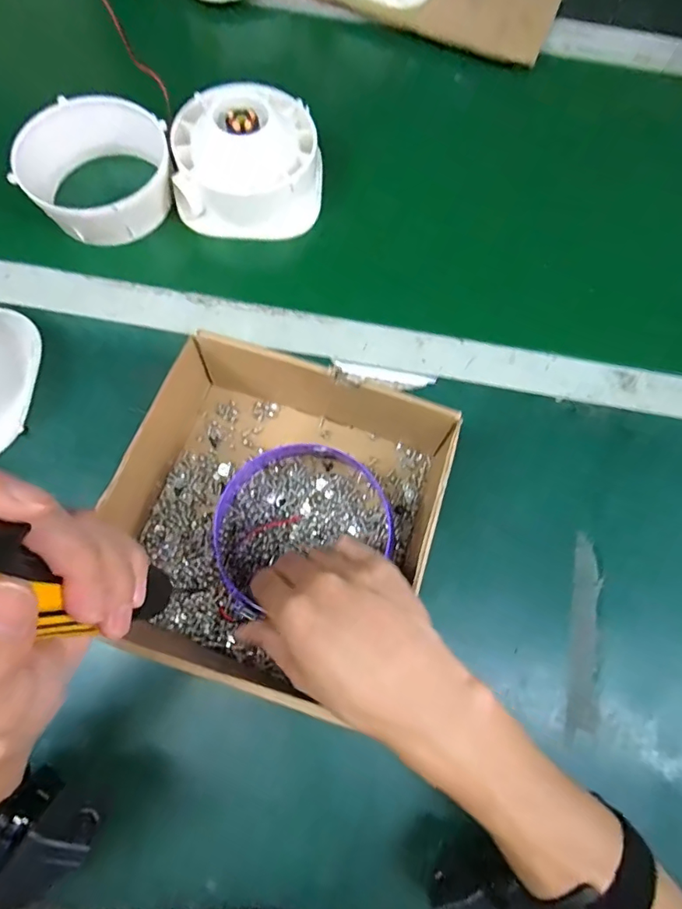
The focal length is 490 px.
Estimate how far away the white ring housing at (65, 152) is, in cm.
44.3
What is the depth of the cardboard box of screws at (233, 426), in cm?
34.3
